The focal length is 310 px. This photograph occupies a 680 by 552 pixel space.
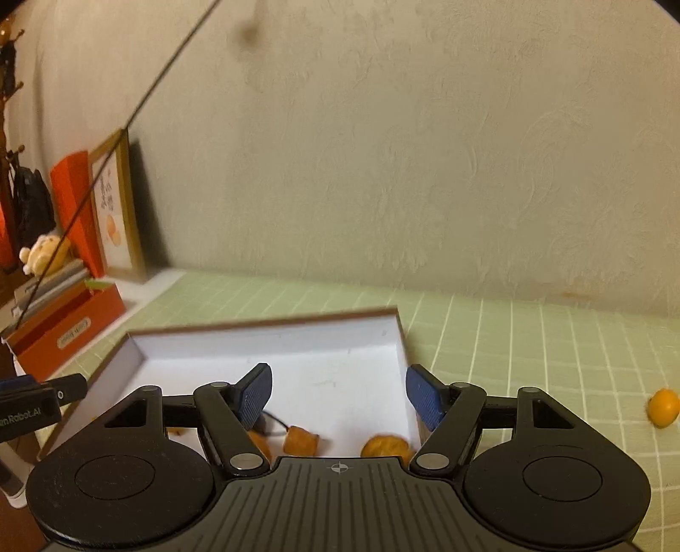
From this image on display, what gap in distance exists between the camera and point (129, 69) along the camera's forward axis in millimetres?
440

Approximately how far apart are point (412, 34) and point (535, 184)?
222mm

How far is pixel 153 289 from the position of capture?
556mm

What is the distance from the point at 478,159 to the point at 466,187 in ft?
0.12

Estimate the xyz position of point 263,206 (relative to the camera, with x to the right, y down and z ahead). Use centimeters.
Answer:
(-11.8, -13.5, 47.5)

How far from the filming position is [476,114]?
0.943ft

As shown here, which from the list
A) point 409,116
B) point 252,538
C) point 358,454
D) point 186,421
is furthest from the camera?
point 409,116

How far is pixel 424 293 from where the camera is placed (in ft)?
1.30

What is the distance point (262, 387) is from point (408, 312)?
10.76 inches

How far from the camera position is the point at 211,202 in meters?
0.52

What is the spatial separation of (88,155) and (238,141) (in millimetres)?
565

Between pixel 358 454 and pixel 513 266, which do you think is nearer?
pixel 358 454

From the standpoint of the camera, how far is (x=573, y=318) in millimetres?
298

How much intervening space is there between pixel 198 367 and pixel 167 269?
16.59 inches

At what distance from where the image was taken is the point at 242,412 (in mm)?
99

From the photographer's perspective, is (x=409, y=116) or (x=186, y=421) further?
(x=409, y=116)

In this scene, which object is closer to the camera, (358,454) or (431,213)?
(358,454)

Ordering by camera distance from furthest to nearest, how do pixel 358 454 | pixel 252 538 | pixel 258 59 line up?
pixel 258 59 > pixel 358 454 > pixel 252 538

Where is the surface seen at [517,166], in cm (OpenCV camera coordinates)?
(20.0, -14.2, 29.6)

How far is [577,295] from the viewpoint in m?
0.32

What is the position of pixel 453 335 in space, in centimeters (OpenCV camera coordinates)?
(12.0, 4.5, 31.8)

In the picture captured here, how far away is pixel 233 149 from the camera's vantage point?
0.44 m

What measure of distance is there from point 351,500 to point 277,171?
0.45 m
